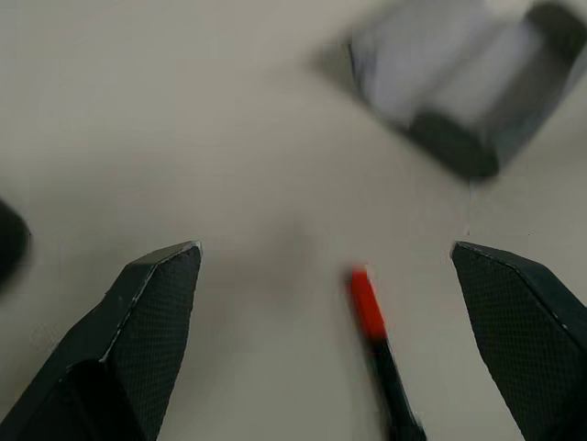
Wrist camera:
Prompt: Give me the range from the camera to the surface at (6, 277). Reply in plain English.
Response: It's about 166 mm away.

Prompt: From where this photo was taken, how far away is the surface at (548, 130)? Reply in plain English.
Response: I'd estimate 245 mm.

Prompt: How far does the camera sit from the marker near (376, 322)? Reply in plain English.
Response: The depth is 169 mm.

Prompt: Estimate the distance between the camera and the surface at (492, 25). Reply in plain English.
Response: Its depth is about 290 mm.

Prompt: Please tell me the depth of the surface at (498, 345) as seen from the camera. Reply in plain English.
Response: Looks like 79 mm.

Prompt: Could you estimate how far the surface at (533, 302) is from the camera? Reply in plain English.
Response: Roughly 67 mm.

